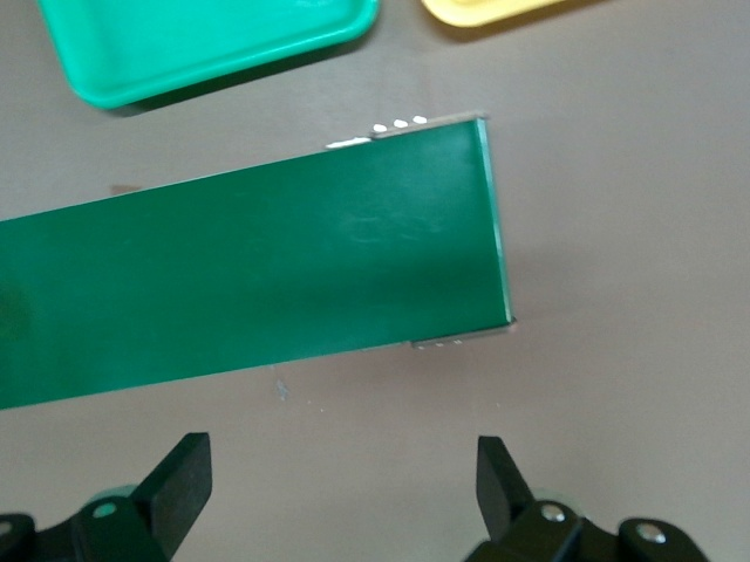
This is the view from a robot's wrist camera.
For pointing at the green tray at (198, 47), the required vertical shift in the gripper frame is up.
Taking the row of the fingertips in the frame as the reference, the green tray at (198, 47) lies above it.
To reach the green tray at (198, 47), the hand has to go left.
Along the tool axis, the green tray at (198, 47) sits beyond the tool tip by 234 millimetres.
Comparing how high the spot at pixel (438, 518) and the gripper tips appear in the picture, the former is lower.
